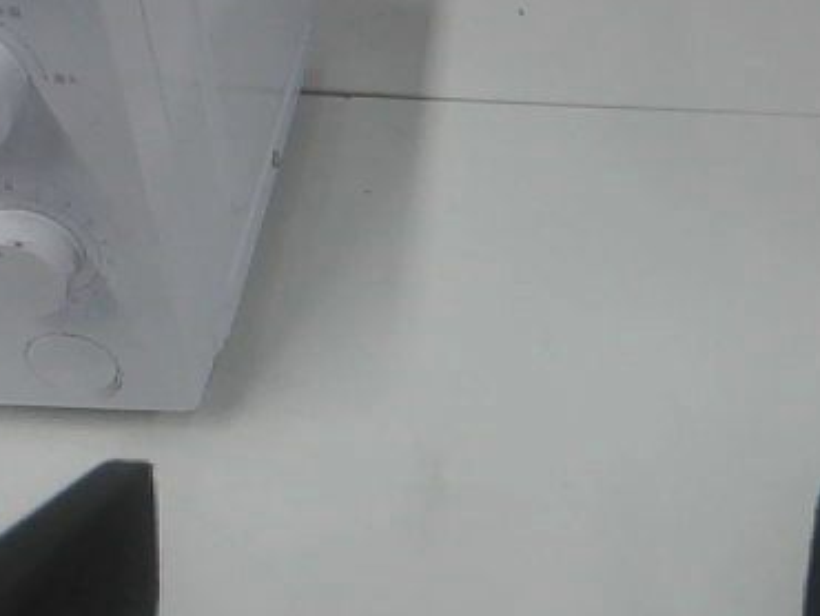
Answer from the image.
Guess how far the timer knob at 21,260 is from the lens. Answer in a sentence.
The timer knob at 21,260 sits about 37.6 cm away.
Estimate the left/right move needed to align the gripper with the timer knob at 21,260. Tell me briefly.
15.6 cm left or so.
